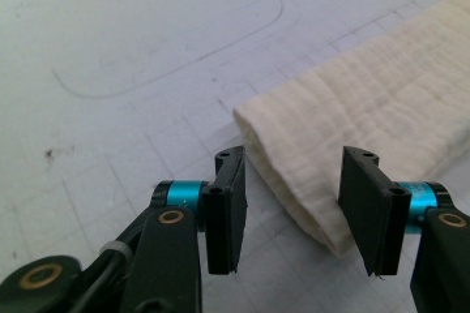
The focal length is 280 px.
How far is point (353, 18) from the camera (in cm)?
18.4
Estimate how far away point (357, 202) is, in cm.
8.4
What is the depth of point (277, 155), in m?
0.10
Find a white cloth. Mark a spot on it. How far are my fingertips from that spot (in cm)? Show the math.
Where the fingertips would meet: at (290, 175), depth ≈ 11.4 cm
White cloth: at (413, 95), depth ≈ 13.0 cm
Ahead = object depth − fingertip depth = 13.0 − 11.4 = 1.6 cm
Right of the fingertips ≈ 5.8 cm
Down from the fingertips ≈ -3.5 cm
Distance = √(ahead² + right² + down²) = √(1.6² + 5.8² + (-3.5)²) = 7.0 cm
